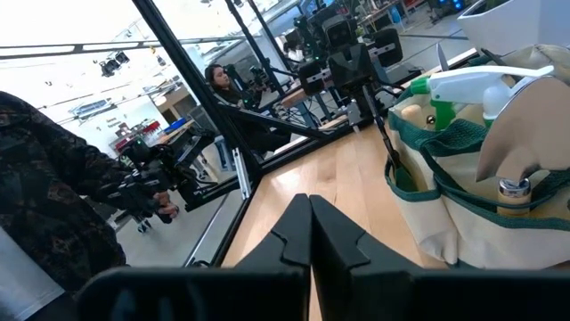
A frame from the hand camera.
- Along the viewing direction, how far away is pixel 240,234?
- About 59.4 cm.
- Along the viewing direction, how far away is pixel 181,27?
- About 475.5 cm.
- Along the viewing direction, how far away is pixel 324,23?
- About 54.7 cm.
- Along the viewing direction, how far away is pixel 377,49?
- About 52.9 cm.
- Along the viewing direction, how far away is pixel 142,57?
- About 471.4 cm.
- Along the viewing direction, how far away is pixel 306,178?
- About 64.9 cm.
